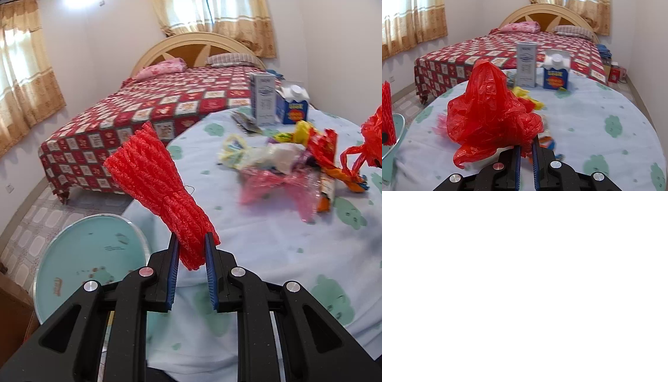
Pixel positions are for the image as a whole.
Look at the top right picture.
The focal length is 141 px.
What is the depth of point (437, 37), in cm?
192.1
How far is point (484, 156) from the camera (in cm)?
8.9
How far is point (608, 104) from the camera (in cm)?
32.4
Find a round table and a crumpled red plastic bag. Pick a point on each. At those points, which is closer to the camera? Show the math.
Round table: at (605, 154), depth ≈ 20.3 cm
Crumpled red plastic bag: at (490, 111), depth ≈ 8.3 cm
Depths: 8.3 < 20.3
Closer to the camera: crumpled red plastic bag
